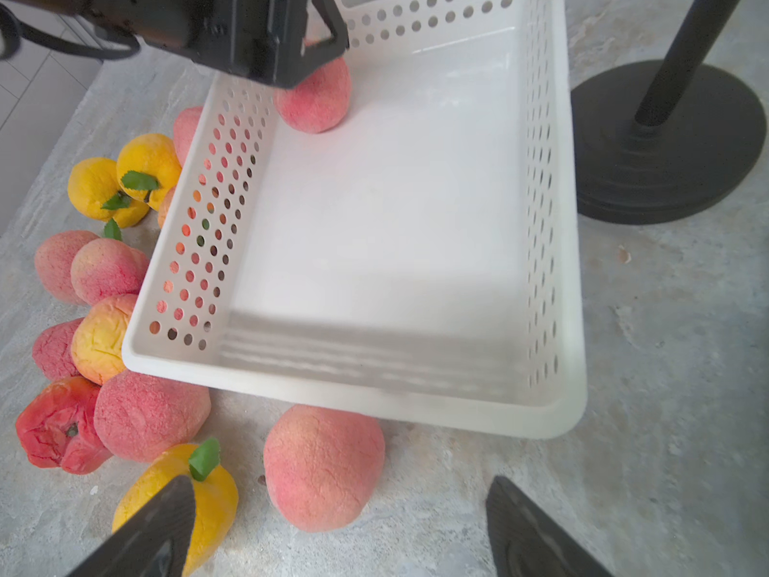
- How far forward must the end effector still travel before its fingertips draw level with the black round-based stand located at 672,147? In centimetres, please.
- 15.7 centimetres
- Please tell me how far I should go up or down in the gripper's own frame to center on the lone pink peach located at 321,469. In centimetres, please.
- Down by 6.2 centimetres
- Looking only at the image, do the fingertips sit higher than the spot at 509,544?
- Yes
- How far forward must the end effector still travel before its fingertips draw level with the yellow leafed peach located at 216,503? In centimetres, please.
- 7.1 centimetres
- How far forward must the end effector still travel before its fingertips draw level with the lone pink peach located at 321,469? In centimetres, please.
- 5.4 centimetres
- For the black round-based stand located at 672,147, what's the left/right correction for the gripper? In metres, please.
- Right by 0.203 metres
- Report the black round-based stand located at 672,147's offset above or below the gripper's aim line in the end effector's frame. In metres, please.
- Up by 0.078 metres
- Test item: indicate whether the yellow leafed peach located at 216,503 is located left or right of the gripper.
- Left
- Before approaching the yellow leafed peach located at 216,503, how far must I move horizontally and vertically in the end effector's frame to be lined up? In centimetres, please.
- Left by 8.0 centimetres, down by 11.4 centimetres
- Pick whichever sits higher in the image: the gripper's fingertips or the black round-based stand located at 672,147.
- The black round-based stand located at 672,147
